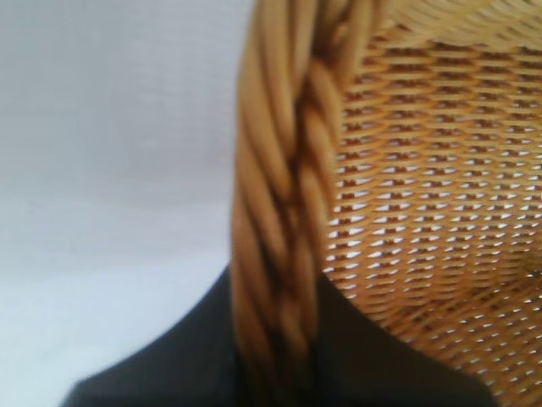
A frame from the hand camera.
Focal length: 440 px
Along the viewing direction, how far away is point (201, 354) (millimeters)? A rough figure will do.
Approx. 69 mm
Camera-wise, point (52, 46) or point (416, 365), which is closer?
Point (416, 365)
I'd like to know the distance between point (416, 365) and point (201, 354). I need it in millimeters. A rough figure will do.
Approx. 32 mm
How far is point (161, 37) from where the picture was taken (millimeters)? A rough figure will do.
Approx. 199 mm
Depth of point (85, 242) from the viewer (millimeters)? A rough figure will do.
Approx. 221 mm
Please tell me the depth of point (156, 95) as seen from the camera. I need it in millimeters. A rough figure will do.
Approx. 207 mm
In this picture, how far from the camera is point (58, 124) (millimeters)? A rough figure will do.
Approx. 197 mm
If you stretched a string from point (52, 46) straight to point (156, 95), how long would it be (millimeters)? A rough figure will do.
Approx. 46 mm
